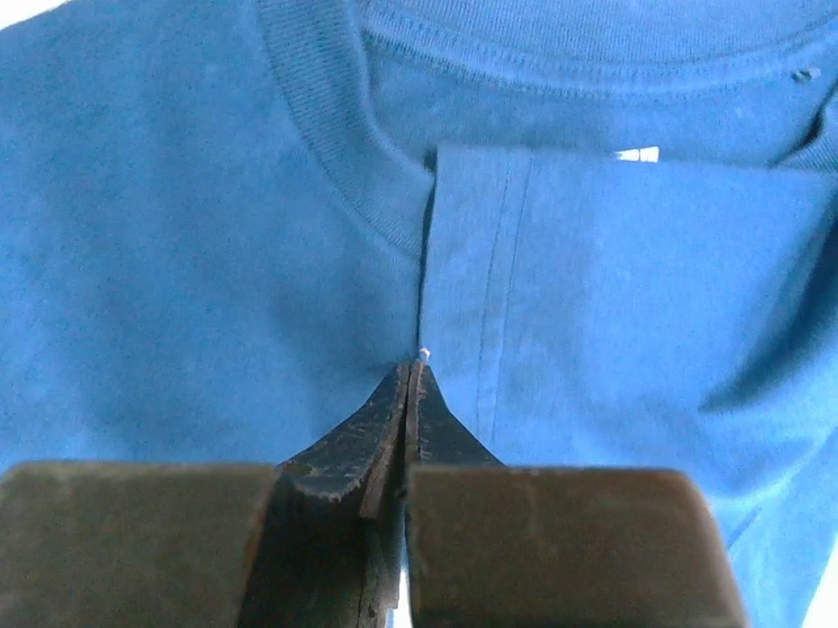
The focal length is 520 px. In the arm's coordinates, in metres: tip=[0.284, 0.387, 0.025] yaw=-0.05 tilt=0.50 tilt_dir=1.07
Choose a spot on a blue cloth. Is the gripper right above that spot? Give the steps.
Blue cloth: at (266, 196)
Where the gripper would land: (410, 372)
Offset right in the image: about -0.034 m
Offset up in the image: about 0.053 m
Image right, in the arm's axes = (cos(yaw), sin(yaw)) = (cos(-0.05), sin(-0.05)) = (0.999, -0.050)
Image up, in the arm's axes = (-sin(yaw), cos(yaw)) = (0.050, 0.999)
Move = offset right * image right + offset up * image up = -0.034 * (0.999, -0.050) + 0.053 * (0.050, 0.999) = (-0.031, 0.055) m
Goal = tip + move = (0.284, 0.387) + (-0.031, 0.055) = (0.253, 0.442) m
Length of the move = sqrt((-0.031)^2 + 0.055^2) = 0.063 m
Lined up (within 0.02 m)? 0.063 >= 0.02, so no
